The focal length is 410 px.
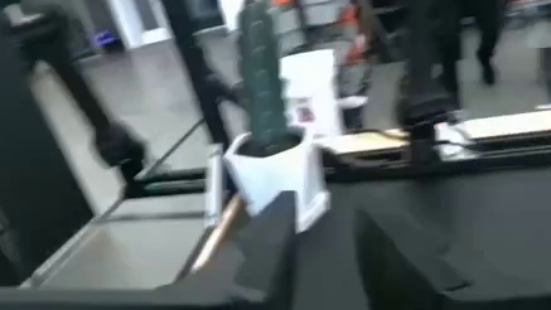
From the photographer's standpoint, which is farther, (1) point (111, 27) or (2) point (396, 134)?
(1) point (111, 27)

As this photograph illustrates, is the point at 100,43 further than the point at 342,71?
Yes

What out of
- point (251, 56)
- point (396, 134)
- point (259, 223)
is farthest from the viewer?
point (396, 134)

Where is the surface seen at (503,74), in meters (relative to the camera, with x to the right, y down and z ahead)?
(1.718, -0.602, 2.988)

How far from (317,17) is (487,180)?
2.14 metres

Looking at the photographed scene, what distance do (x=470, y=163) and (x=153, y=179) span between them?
0.64 m

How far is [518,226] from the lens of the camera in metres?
0.53

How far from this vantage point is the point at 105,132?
2.780ft

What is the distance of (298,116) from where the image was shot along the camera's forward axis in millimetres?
2537

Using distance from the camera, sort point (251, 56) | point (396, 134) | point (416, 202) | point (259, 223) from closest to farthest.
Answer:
point (259, 223)
point (251, 56)
point (416, 202)
point (396, 134)

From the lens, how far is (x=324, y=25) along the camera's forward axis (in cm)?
259.7

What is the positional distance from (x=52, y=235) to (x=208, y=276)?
8.678 feet

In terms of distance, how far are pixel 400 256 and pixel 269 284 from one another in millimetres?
27

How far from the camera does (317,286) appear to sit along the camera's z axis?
1.778 ft

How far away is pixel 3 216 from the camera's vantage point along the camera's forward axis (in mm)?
2105

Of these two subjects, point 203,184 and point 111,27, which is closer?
point 203,184

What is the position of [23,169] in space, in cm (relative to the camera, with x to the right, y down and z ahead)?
(-135.8, 7.6, 222.0)

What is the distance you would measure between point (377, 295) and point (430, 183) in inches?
24.58

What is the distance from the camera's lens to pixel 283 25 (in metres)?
2.64

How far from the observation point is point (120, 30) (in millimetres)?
4998

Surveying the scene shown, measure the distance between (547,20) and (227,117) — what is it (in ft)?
12.78

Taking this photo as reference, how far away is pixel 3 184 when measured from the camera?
211.7 centimetres

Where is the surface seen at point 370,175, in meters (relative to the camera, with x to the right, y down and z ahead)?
(0.167, 0.036, 0.716)
